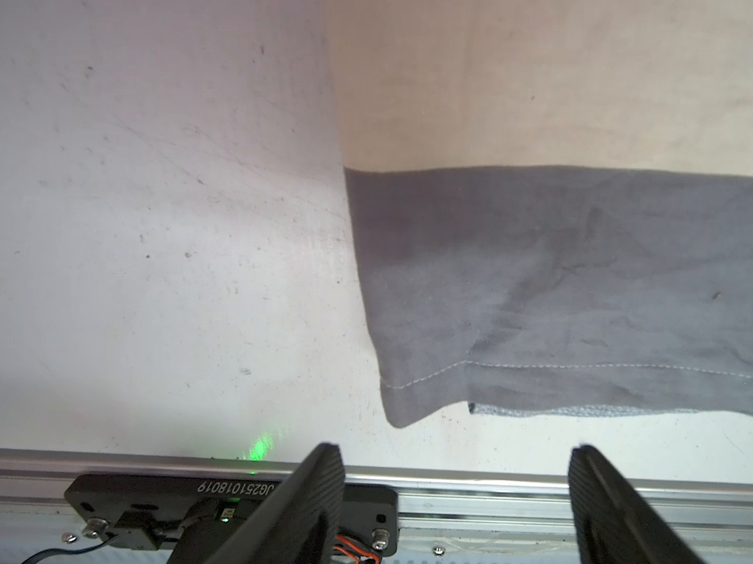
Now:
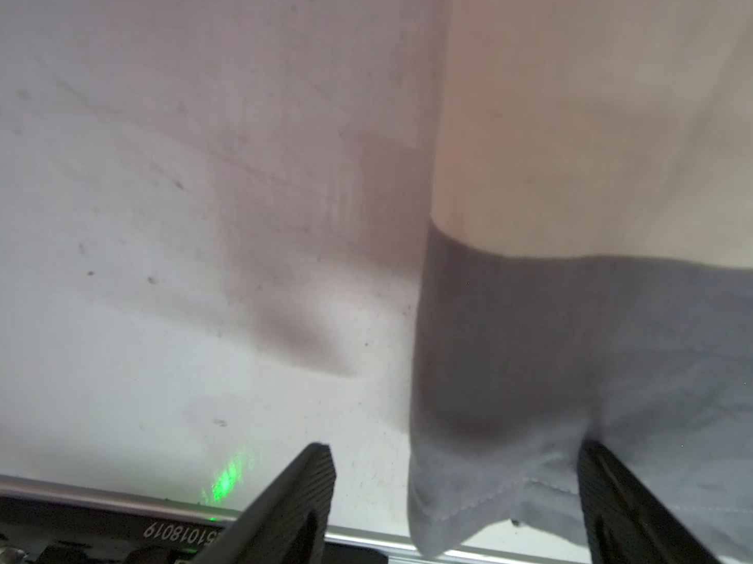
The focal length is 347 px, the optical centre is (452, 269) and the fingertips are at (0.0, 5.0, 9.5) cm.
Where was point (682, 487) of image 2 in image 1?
[569, 344]
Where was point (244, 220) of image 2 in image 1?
[242, 199]
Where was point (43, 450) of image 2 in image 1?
[117, 421]
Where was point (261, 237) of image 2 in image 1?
[254, 209]
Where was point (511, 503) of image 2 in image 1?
[459, 386]
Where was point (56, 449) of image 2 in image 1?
[127, 419]
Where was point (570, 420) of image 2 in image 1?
[476, 301]
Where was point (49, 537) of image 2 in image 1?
[125, 502]
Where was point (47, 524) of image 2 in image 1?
[124, 490]
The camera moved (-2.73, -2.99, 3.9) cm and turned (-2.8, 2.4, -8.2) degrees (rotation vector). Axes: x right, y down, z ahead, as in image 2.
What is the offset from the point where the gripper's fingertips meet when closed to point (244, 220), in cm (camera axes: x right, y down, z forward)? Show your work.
In image 1: (242, 199)
Lens distortion: small
Corrected for the turn = (242, 199) rotated by (2.8, -2.4, 8.2) degrees = (233, 147)
Disparity in y = 147 - 220 = -73 px
Pixels from centre = 147 - 269 = -122 px
Depth = (focal length * move down - pixels from centre * move ahead) / disparity = (347 * (-2.99) - (-122) * 3.9) / (-73) = (-1037.53 - (-475.8)) / (-73) = -561.73 / (-73) = 7.7 cm
Right of the camera = (x - centre x) * depth / focal length = (244 - 452) * 7.7 / 347 = -4.6 cm
Down from the camera = (y - centre y) * depth / focal length = (220 - 269) * 7.7 / 347 = -1.1 cm
From the fingertips = (right, down, depth) - fingertips = (-4.6, -1.1, 7.7) - (0.0, 5.0, 9.5) = (-4.6, -6.1, -1.8) cm
Is that point where the fingertips would close? no
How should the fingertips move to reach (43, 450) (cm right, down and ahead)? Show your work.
In image 1: (117, 421)
Lens distortion: small
Corrected for the turn = (117, 421) rotated by (2.8, -2.4, 8.2) degrees = (76, 356)
Disparity in y = 356 - 450 = -94 px
Pixels from centre = 356 - 269 = 87 px
Depth = (focal length * move down - pixels from centre * move ahead) / disparity = (347 * (-2.99) - 87 * 3.9) / (-94) = (-1037.53 - 339.3) / (-94) = -1376.83 / (-94) = 14.6 cm
Right of the camera: about -17.3 cm
Down from the camera: about 7.2 cm
From the fingertips = (right, down, depth) - fingertips = (-17.3, 7.2, 14.6) - (0.0, 5.0, 9.5) = (-17.3, 2.2, 5.1) cm
Is that point where the fingertips would close? no
